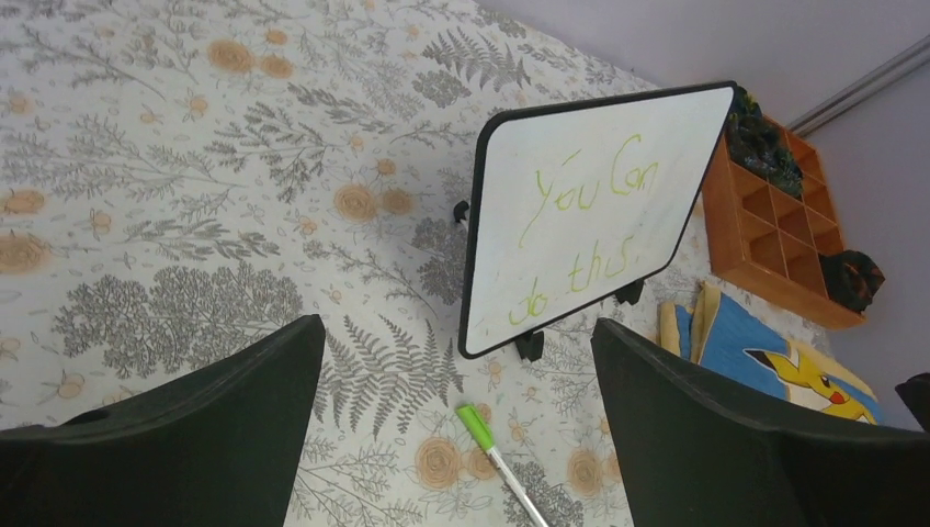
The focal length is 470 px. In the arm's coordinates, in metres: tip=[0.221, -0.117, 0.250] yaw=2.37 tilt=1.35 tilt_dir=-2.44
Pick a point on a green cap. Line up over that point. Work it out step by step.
Green cap: pixel (469, 416)
Spot straight below the gripper: (326, 426)
Offset right in the picture: about 0.115 m
Offset up in the picture: about 0.015 m
Picture right, in the arm's axes = (cos(yaw), sin(yaw)) = (cos(2.37), sin(2.37)) = (-0.717, 0.697)
Picture up, in the arm's axes = (-sin(yaw), cos(yaw)) = (-0.697, -0.717)
Move = offset right * picture right + offset up * picture up = 0.115 * (-0.717, 0.697) + 0.015 * (-0.697, -0.717) = (-0.093, 0.069) m
Goal = tip + move = (0.221, -0.117) + (-0.093, 0.069) = (0.128, -0.048) m
Length of the move = sqrt((-0.093)^2 + 0.069^2) = 0.116 m
Lined up before the move (within 0.02 m)? 0.116 >= 0.02, so no
